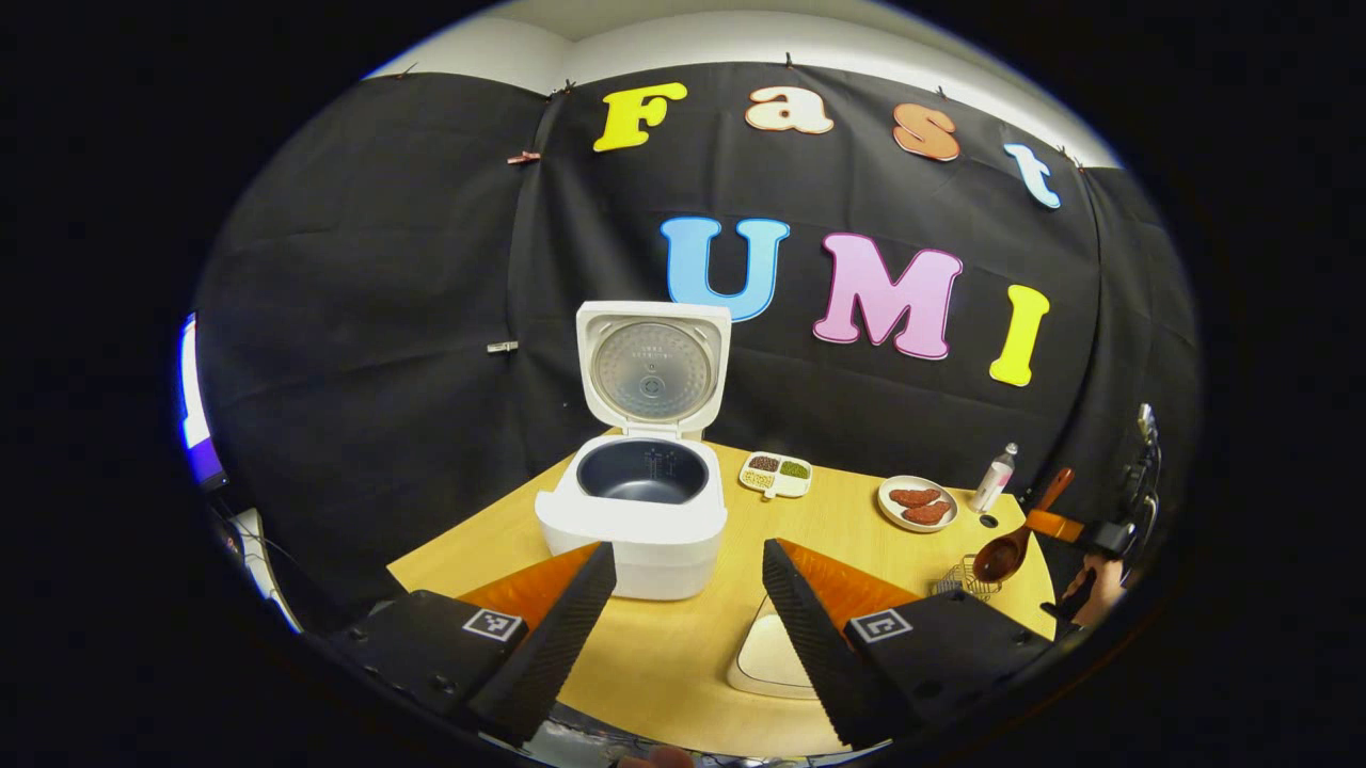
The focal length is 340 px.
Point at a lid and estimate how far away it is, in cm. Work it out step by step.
Position in the image: (652, 342)
Opposite edges: (581, 368), (725, 368)
Apparent size = 725 − 581 = 144 px
Physical size ≈ 23.2 cm
Distance = focal length × physical size / apparent size = 340 × 23.2 / 144 = 54.8 cm
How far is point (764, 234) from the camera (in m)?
0.711
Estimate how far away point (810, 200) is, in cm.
64.7
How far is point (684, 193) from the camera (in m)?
0.726
